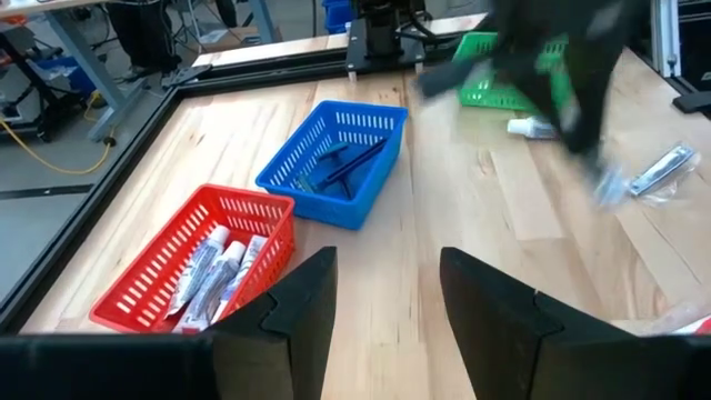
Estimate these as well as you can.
the blue basket seen at (x=331, y=167) z distance from camera (inches): 16.6
point (x=71, y=141) observed depth (inches): 90.8
camera range to point (x=572, y=88) (inches): 9.2
direct distance point (x=572, y=88)–the blue basket seen at (x=331, y=167) (inches): 10.1
point (x=39, y=316) vs point (x=34, y=140) farther: point (x=34, y=140)
